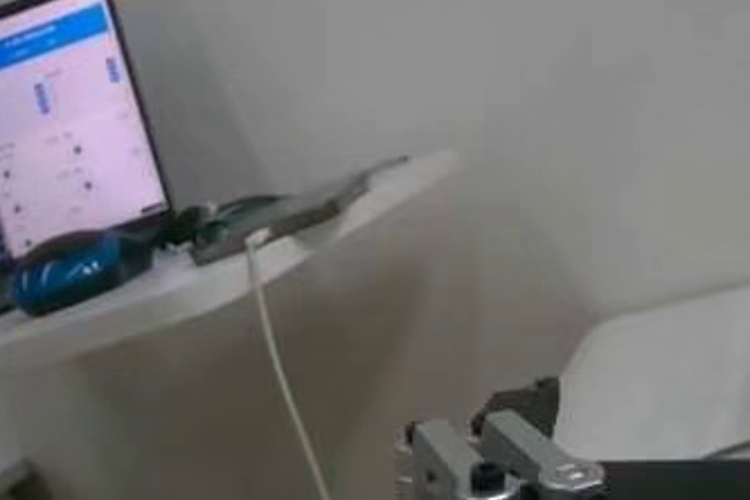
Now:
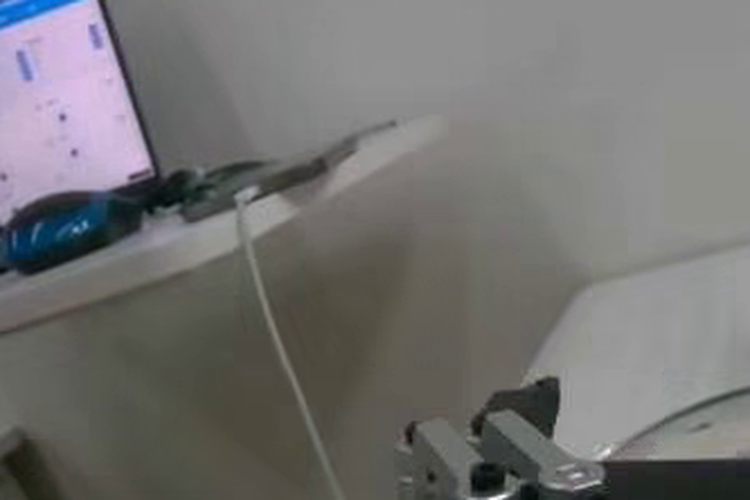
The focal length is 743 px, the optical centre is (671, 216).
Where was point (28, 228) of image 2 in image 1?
[38, 268]
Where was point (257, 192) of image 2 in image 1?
[269, 235]
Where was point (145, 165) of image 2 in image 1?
[158, 198]
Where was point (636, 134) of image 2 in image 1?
[649, 169]
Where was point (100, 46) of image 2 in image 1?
[117, 79]
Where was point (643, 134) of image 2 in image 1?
[656, 169]
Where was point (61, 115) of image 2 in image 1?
[77, 148]
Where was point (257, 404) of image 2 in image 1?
[264, 437]
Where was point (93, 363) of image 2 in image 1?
[101, 394]
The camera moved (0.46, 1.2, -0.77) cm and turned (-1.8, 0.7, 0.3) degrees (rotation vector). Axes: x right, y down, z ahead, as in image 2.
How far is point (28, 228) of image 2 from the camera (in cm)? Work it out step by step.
In image 1: (38, 268)
Lens distortion: too large to triangulate
Estimated depth ≈ 42.5 cm
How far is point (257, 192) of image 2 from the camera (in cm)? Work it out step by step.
In image 1: (269, 235)
Lens distortion: small
Without the rotation = (269, 235) rotated by (1.8, -0.7, -0.3) degrees = (257, 214)
Shift in y = 214 − 192 = 22 px
Pixels from centre = 214 − 216 = -2 px
Depth = (focal length × move down − pixels from centre × move ahead) ÷ shift = (743 × 1.2 − (-2) × (-0.77)) ÷ 22 = (891.6 − 1.54) ÷ 22 = 890.06 ÷ 22 = 40.5 cm
